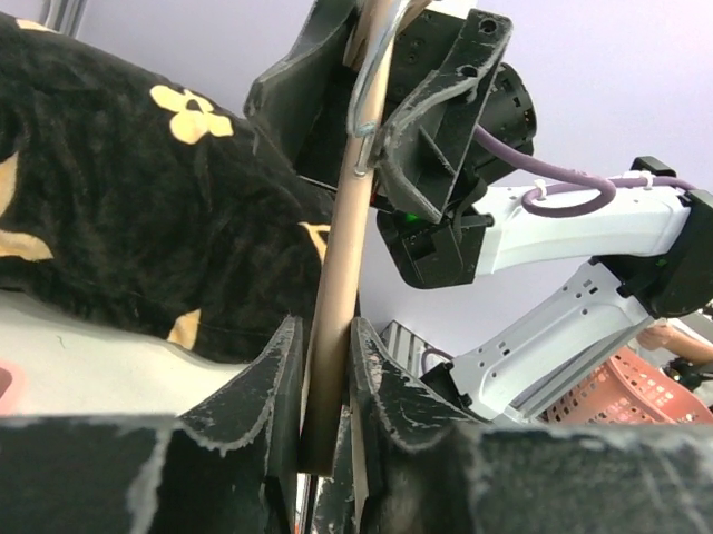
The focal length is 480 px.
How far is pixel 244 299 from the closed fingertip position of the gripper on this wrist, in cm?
40.7

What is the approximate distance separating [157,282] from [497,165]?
0.353m

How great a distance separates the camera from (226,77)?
757 millimetres

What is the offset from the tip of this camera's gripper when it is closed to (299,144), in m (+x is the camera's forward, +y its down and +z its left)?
(0.064, -0.074, 0.016)

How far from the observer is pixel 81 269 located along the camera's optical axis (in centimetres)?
45.3

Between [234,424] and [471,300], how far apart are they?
81.0 centimetres

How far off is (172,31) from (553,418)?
0.938 meters

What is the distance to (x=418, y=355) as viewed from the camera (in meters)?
0.843

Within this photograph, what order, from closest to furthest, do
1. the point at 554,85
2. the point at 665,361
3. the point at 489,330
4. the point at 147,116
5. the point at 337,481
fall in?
the point at 147,116 < the point at 337,481 < the point at 554,85 < the point at 489,330 < the point at 665,361

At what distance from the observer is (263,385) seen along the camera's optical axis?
0.091 metres

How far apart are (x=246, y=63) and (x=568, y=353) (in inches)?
24.17

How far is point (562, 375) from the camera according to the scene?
0.865 m

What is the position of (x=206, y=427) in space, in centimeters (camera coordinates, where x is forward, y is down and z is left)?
(7.0, 2.4, 2.2)

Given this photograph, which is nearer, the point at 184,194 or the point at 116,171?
the point at 116,171

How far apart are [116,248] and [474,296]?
0.592 meters

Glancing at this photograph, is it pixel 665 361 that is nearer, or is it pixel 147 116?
pixel 147 116

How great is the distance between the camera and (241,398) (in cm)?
8.4

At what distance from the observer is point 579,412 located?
871mm

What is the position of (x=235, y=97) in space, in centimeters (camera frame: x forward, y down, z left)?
(76.8, -27.4, 19.6)

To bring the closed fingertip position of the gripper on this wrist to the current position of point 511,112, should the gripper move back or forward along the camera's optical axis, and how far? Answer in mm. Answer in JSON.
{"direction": "forward", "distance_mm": 157}

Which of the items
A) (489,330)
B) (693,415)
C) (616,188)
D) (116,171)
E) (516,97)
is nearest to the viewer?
(516,97)

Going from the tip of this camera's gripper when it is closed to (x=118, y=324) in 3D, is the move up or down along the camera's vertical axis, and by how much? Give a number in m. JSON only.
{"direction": "down", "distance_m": 0.041}

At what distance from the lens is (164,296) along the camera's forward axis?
50.5 centimetres

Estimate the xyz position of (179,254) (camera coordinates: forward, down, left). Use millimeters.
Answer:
(490, -13, 183)

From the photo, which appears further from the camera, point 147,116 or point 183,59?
point 183,59

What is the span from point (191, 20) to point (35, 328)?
0.526 m

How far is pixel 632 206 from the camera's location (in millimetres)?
392
